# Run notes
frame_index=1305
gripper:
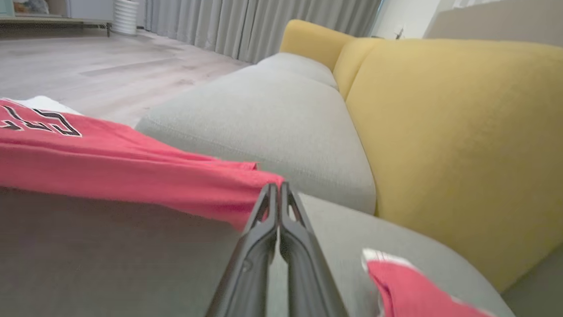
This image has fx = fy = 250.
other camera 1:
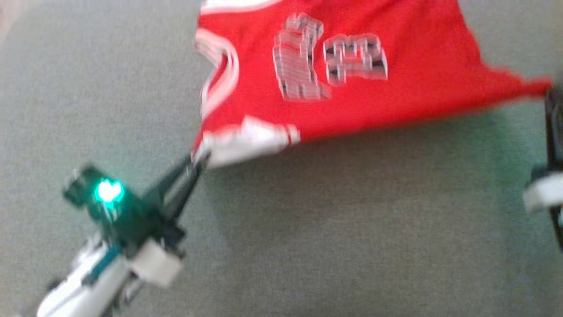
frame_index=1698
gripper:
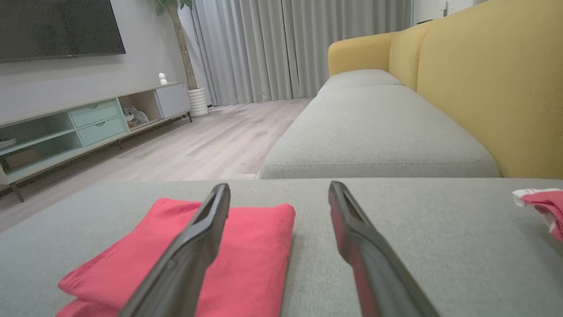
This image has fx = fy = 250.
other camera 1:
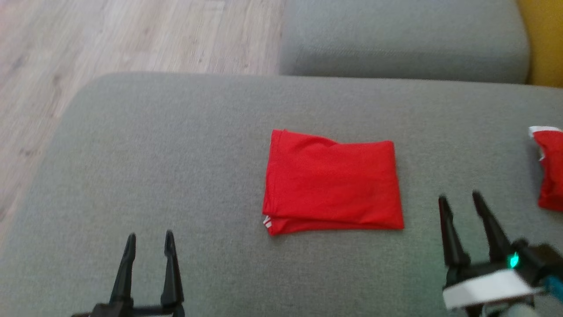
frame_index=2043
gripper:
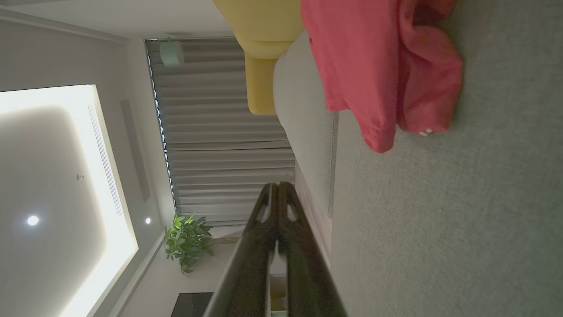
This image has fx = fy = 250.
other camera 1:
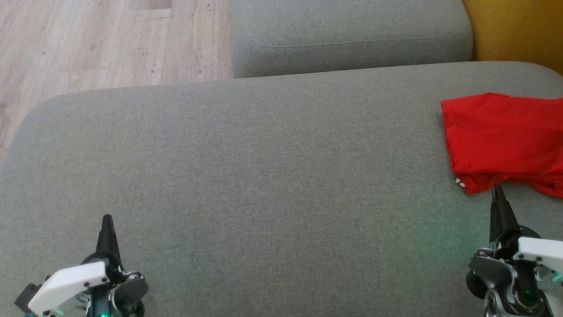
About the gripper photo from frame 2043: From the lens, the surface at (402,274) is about 0.20 m away.
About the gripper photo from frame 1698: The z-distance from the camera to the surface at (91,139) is 1.90 m.
